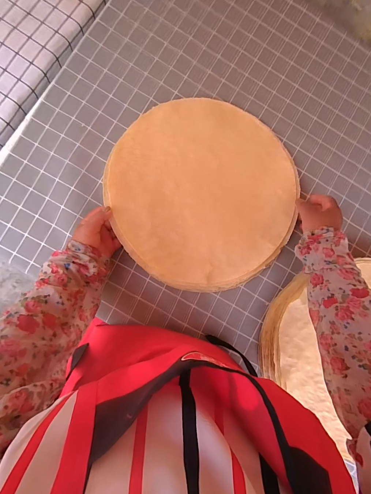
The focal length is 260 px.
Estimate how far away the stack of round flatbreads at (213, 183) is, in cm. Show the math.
Edges: (102, 194), (300, 194)
True size ≈ 38.1 cm
Size in the image = 300 - 102 = 198 px
Depth = focal length * true size / size in the image = 260 * 38.1 / 198 = 50.0 cm
